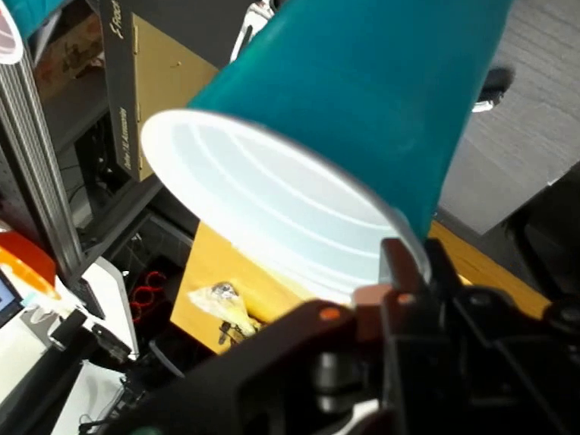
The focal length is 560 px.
**Question:** Does the cup at (379, 68) appear deeper in the image than pixel (537, 140)?
**Answer:** no

**Question:** If I'm looking through this camera, how far away is pixel (507, 121)? Roughly is fine.
**Answer:** Estimated at 323mm.

**Question:** What's the camera's distance to pixel (137, 370)? Roughly is fine.
**Answer:** 3075mm from the camera.

**Question:** From the camera's point of view, is pixel (18, 392) more than 2000mm away?
**Answer:** yes

**Question:** Please tell me the depth of pixel (287, 226) as seen from the camera. Roughly is fine.
**Answer:** Its depth is about 210mm.

